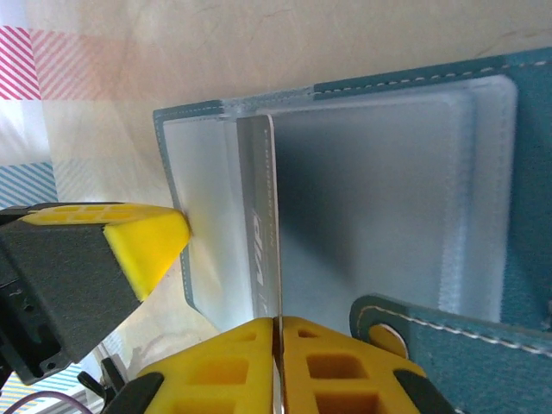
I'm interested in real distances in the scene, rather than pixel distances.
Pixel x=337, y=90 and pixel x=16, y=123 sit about 52.2 cm from each other.
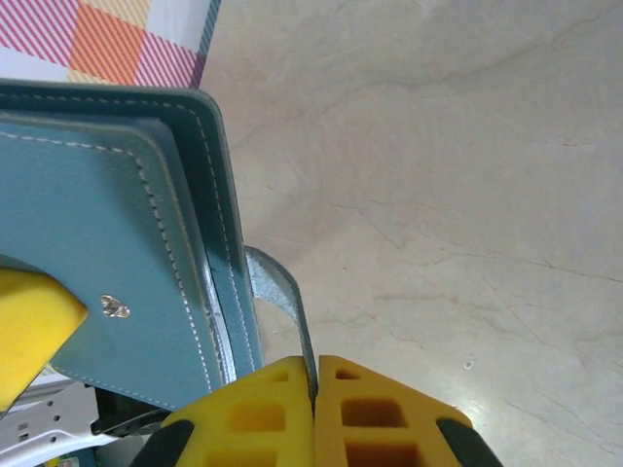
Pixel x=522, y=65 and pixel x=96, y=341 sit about 30.9 cm from each other.
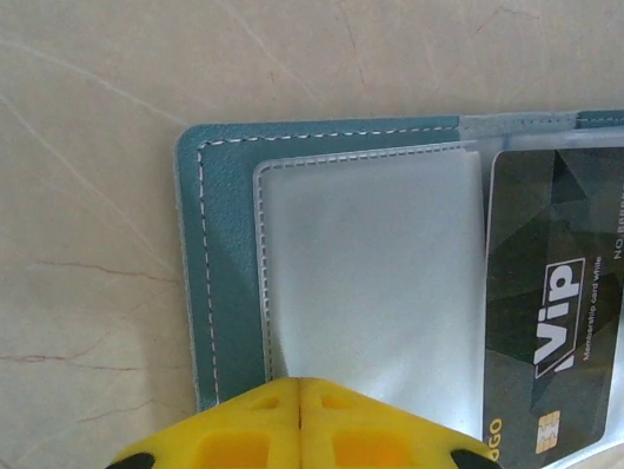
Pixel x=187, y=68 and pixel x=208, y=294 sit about 4.0 cm from each other.
